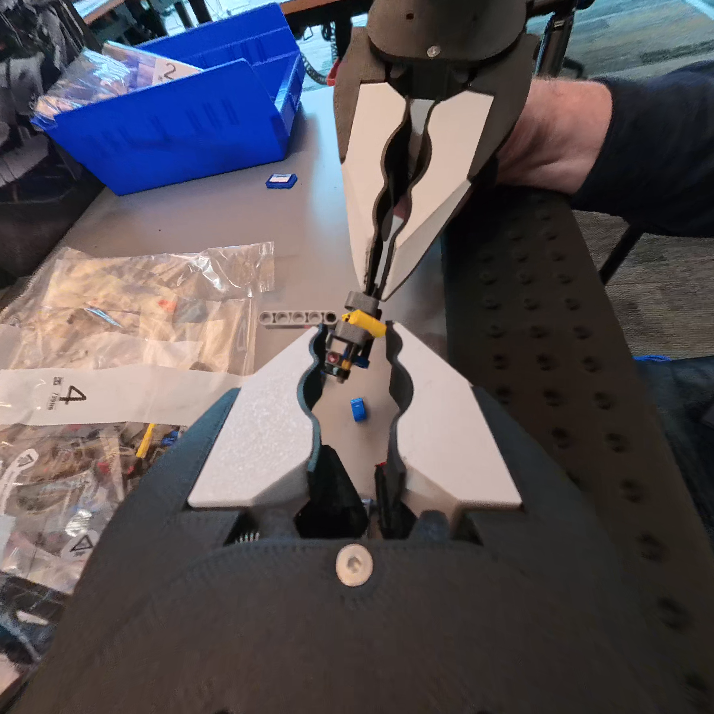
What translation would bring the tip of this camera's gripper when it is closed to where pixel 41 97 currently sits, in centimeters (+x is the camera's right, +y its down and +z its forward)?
(-37.9, -29.7, 20.9)

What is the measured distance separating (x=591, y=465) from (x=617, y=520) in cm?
2.3

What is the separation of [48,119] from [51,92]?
0.161ft

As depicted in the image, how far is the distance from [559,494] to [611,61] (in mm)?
2750

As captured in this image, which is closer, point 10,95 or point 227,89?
point 227,89

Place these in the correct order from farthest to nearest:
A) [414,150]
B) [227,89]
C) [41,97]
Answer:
1. [41,97]
2. [227,89]
3. [414,150]

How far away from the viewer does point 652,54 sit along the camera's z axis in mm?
1652

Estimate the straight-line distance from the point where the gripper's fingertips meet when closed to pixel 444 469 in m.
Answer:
0.10

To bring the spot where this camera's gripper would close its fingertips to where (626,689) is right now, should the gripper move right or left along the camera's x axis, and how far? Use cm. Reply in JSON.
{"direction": "right", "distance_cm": 3.4}

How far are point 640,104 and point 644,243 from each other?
1224mm

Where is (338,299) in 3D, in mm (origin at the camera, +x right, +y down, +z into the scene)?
(-16, -48, 254)

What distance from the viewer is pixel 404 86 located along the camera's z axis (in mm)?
150

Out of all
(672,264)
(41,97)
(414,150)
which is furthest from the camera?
(672,264)

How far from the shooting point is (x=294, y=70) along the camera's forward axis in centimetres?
41.3

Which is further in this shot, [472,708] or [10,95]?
[10,95]

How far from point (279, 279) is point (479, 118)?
0.650ft

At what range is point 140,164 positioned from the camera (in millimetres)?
397

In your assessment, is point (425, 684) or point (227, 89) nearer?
point (425, 684)

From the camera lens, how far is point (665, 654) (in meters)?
0.11

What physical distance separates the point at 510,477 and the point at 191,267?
0.28m

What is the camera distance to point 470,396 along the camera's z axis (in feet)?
0.29

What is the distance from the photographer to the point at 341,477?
0.18m

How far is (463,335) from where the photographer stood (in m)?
0.19

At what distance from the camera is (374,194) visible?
0.14 m

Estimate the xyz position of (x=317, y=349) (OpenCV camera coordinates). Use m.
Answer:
(-0.016, -0.003, 0.119)

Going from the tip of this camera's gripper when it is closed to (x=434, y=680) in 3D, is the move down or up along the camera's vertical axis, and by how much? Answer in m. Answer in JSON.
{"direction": "down", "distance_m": 0.057}

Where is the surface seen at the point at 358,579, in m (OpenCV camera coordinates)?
(0.000, 0.038, 0.052)
